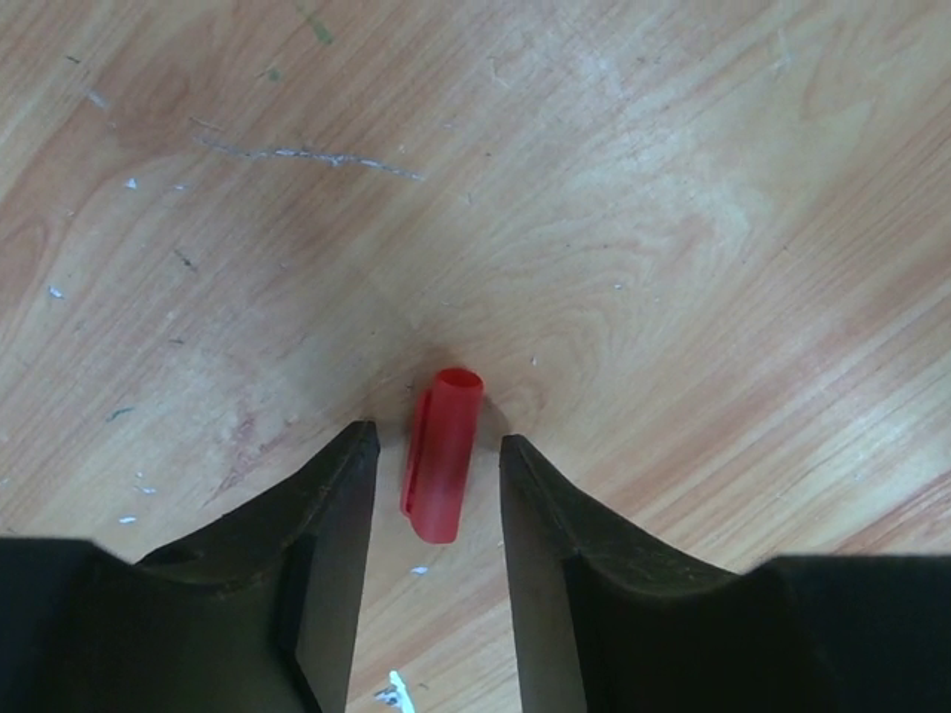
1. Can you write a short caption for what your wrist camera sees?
A small red plastic piece lies on a scuffed wooden surface between two dark gripper fingers.
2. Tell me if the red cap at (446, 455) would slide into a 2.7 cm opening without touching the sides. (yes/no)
yes
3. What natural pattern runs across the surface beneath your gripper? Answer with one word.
Woodgrain
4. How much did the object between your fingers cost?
Can't tell from the photo.
